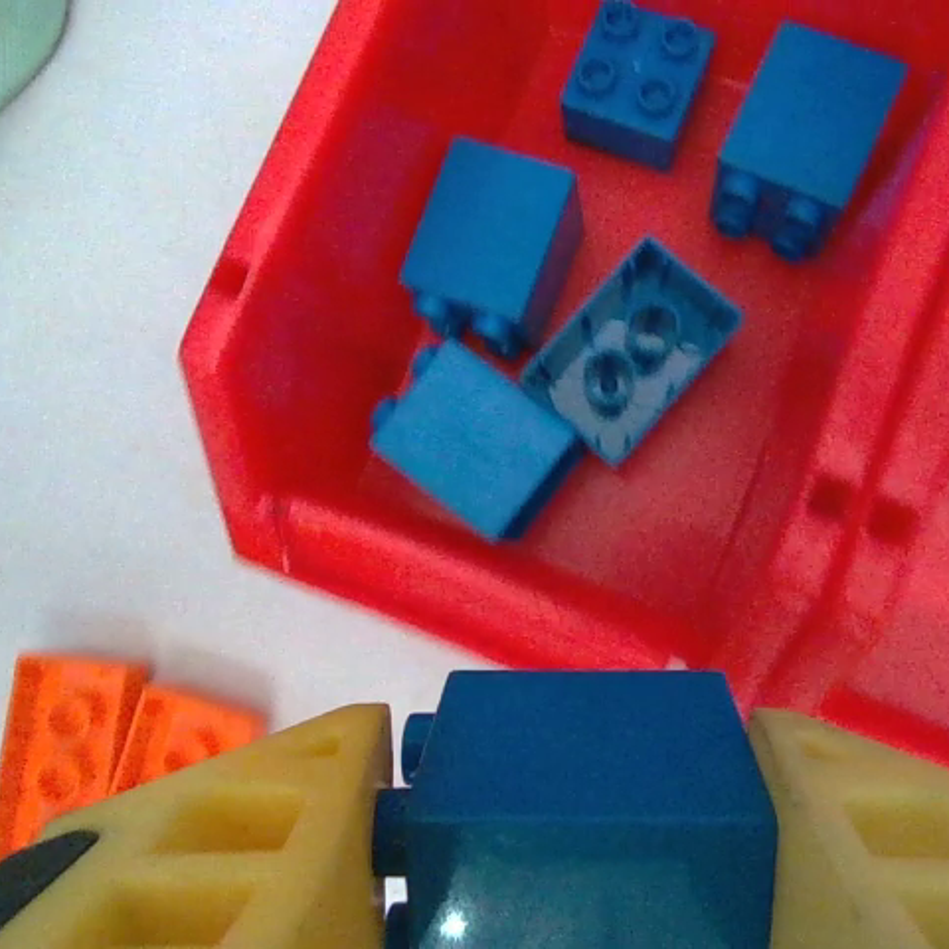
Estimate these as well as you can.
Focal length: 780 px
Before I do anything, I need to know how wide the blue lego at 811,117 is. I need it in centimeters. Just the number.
3.2
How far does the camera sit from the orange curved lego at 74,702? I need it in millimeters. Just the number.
206
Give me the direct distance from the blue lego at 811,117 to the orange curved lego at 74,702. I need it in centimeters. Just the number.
23.9
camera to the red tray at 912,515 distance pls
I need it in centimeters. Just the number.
12.2
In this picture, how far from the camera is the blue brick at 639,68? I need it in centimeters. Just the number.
19.7
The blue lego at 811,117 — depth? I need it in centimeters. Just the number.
17.8
